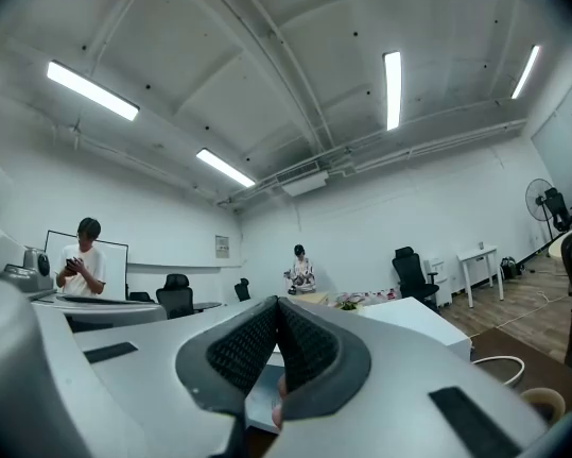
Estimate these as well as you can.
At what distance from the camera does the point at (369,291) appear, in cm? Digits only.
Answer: 282.6
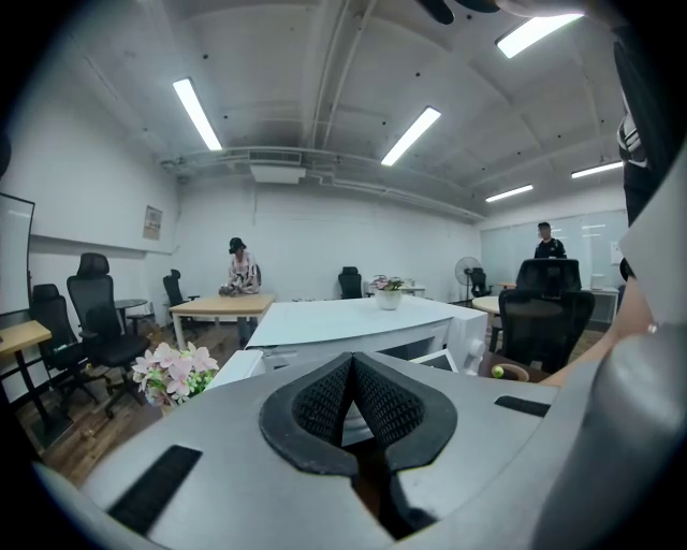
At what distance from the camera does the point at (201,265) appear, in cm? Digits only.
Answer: 267.6
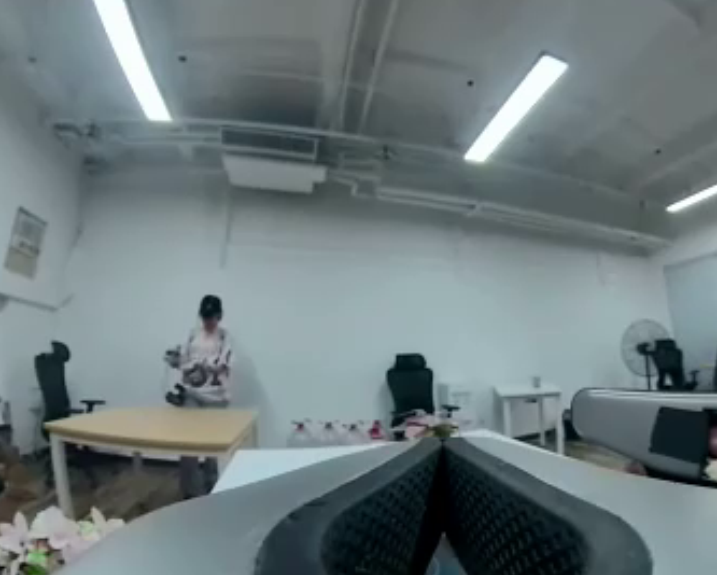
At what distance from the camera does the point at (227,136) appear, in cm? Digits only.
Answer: 283.2
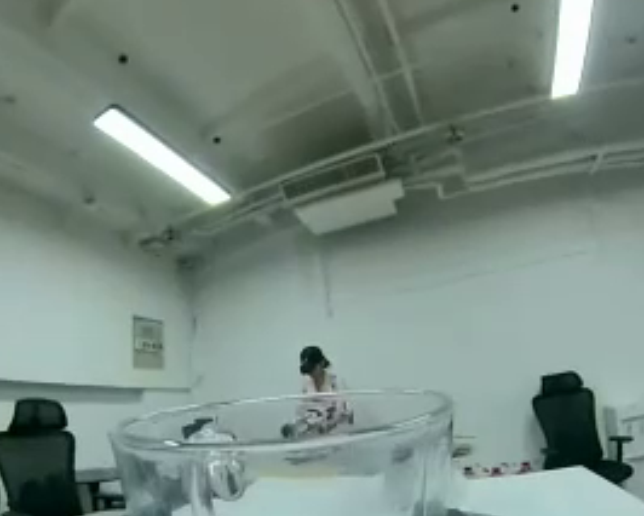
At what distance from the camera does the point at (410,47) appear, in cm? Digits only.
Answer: 271.9
